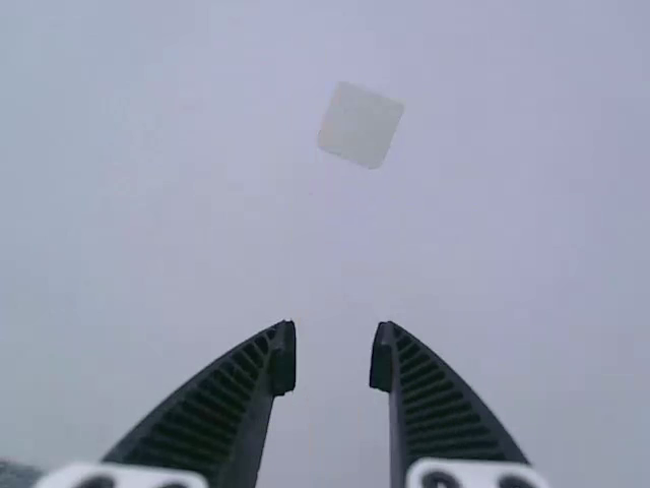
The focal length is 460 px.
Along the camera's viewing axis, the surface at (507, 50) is 35.8 centimetres out.
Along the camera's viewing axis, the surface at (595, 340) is 37.9 centimetres out.
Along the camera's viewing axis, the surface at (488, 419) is 8.8 centimetres out.
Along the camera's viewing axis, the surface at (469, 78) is 36.0 centimetres out.
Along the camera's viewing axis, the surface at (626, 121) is 36.8 centimetres out.
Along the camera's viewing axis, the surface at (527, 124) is 36.6 centimetres out.
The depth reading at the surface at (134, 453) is 7.7 centimetres.
